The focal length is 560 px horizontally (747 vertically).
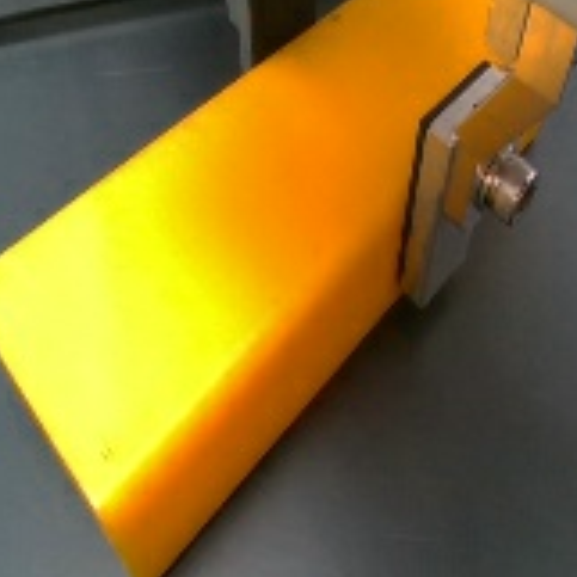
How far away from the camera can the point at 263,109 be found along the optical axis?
125mm

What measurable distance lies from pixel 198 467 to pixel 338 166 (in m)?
0.054

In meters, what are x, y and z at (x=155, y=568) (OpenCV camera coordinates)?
(-0.025, 0.039, 0.105)

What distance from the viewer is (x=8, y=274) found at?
103 millimetres

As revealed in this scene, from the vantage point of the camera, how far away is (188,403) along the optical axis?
0.092m

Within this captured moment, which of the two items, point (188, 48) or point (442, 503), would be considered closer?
point (442, 503)

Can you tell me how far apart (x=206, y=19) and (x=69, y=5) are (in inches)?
1.96

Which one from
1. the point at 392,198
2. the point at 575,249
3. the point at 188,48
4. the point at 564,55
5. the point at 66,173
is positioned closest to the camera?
the point at 564,55

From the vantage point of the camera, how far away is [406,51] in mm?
137

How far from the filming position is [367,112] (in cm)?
12.6

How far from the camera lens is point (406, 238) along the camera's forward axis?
120 mm

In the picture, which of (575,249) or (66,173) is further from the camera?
(66,173)

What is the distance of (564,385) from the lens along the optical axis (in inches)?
5.12

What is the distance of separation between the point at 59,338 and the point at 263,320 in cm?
3.5

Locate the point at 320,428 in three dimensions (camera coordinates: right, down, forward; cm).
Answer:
(0.7, 2.4, 12.7)

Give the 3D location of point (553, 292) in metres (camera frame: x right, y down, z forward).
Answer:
(0.070, 0.001, 0.145)

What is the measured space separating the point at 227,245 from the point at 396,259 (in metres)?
0.040

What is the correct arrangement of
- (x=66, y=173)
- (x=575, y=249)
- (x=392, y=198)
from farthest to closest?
(x=66, y=173) > (x=575, y=249) > (x=392, y=198)

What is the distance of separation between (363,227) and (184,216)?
0.035 m

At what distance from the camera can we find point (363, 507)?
0.385ft

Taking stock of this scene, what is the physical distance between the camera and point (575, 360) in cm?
13.4

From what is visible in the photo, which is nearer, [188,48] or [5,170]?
[5,170]

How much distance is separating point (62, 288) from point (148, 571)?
42 mm
